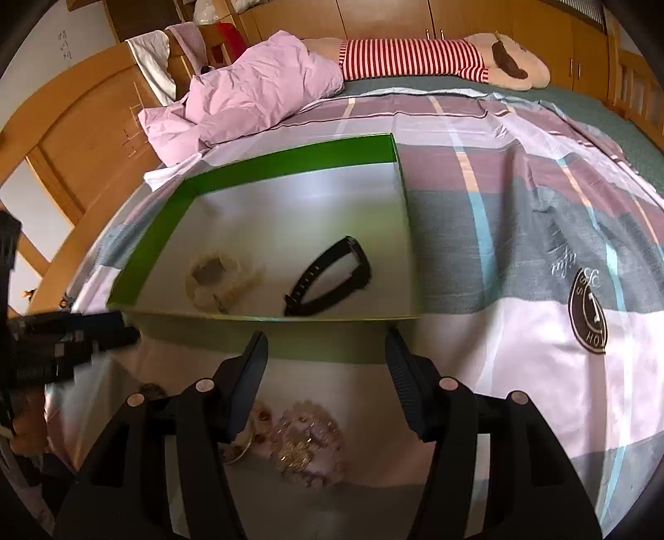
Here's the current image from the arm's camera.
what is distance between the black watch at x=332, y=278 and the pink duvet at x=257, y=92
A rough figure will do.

53 cm

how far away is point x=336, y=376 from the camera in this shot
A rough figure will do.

17 cm

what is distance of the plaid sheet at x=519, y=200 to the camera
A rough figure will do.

20 cm

